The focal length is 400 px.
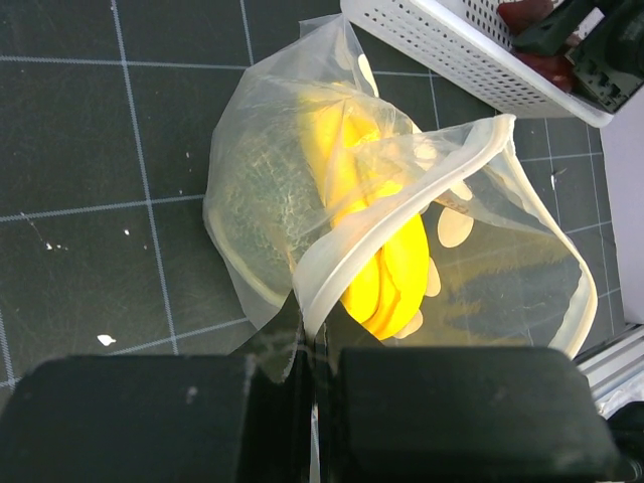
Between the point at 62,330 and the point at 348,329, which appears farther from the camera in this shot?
the point at 62,330

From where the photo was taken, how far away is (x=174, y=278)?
12.26 inches

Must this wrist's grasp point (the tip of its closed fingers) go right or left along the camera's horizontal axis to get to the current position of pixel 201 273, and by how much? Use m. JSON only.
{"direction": "left", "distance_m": 0.095}

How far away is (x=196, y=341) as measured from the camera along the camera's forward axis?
31.8 cm

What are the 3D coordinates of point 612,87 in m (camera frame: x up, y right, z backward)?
(0.153, 0.282, -0.381)

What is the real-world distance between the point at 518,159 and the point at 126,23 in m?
0.467

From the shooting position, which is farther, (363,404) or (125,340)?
(125,340)

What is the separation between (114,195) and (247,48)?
17.1cm

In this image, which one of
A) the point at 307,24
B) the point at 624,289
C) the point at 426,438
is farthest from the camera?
the point at 624,289

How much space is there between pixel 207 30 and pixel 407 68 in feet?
0.706

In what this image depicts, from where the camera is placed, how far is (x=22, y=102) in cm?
26.9

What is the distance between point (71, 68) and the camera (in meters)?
0.283

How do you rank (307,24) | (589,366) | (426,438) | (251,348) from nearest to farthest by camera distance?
(426,438) → (251,348) → (307,24) → (589,366)

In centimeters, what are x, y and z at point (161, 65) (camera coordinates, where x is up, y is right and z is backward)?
(14.2, -12.9, -31.2)

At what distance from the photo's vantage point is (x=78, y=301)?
0.918ft

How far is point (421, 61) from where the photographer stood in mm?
436

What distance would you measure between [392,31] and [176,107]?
8.49 inches

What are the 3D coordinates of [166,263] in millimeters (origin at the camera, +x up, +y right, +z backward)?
(-15, -123, -309)

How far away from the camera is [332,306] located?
0.105 m

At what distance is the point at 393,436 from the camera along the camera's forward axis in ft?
0.098

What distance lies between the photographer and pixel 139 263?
29.9 cm

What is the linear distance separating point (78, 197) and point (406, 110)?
0.324 metres

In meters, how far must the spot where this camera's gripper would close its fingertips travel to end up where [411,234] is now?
0.084

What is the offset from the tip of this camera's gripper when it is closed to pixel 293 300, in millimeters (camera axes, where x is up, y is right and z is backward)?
(1, -6, 27)

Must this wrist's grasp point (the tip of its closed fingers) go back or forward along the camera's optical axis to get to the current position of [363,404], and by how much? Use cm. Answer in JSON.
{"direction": "back", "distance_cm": 11.7}

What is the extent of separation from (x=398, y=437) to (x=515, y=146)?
1.849 ft

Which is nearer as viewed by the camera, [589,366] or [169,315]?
[169,315]
